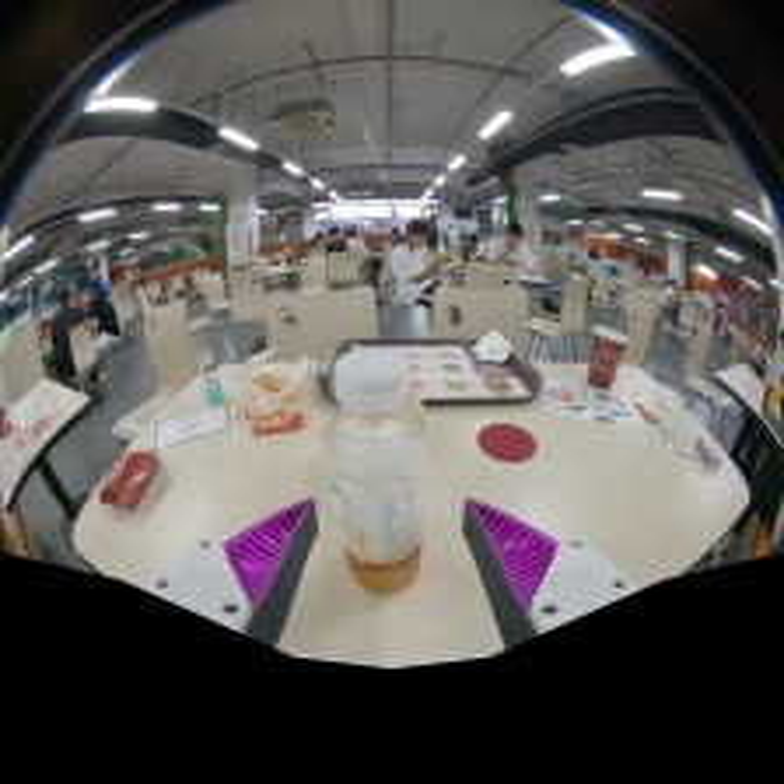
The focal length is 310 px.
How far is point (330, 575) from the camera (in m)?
0.244
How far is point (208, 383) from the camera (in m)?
0.493
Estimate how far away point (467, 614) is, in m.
0.205
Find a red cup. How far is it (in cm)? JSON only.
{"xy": [607, 348], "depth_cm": 51.7}
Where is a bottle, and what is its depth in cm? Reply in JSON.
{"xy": [376, 449], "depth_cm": 15.6}
